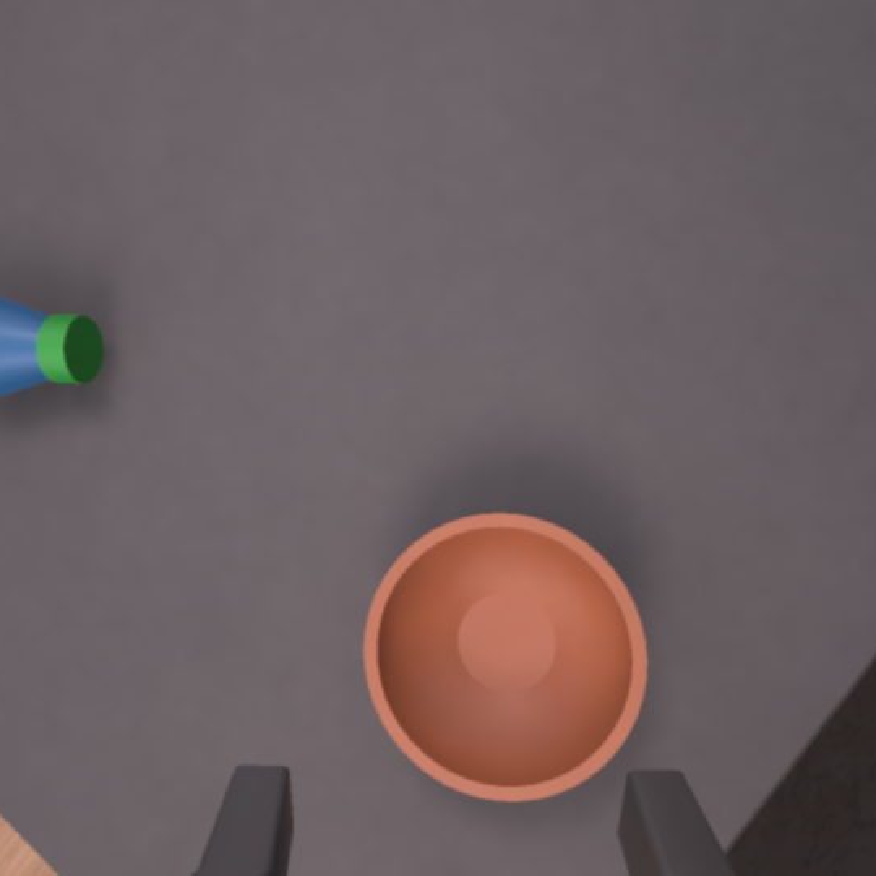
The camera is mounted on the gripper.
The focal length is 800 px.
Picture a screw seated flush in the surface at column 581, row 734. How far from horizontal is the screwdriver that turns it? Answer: 35 degrees
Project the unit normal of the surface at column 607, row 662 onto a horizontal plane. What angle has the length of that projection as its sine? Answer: 49 degrees
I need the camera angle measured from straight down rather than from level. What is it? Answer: 11 degrees
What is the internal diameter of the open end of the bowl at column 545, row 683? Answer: 9.2 cm
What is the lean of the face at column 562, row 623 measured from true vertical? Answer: 58 degrees
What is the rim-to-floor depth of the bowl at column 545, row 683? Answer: 3.1 cm
